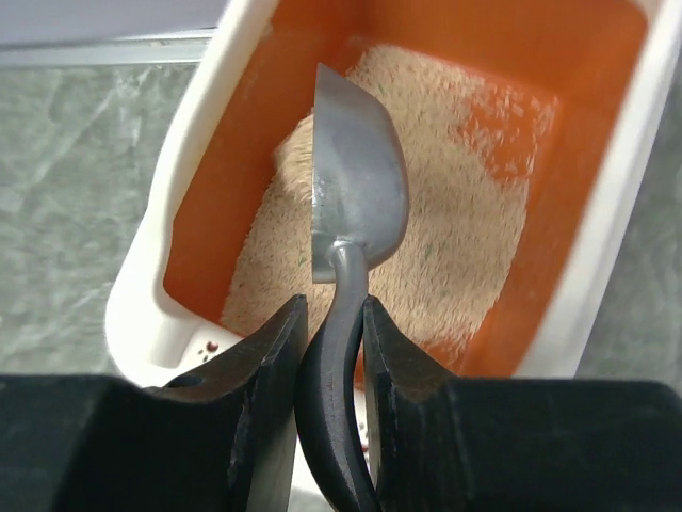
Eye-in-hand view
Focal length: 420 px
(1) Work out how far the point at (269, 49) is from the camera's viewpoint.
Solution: 295mm.
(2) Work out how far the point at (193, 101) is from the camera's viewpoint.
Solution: 232mm.
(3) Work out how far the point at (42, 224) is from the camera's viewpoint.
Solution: 418mm.
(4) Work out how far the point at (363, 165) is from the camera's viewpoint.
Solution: 158mm.
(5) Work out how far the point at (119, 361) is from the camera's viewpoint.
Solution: 268mm.
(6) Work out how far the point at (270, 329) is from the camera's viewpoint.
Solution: 108mm.
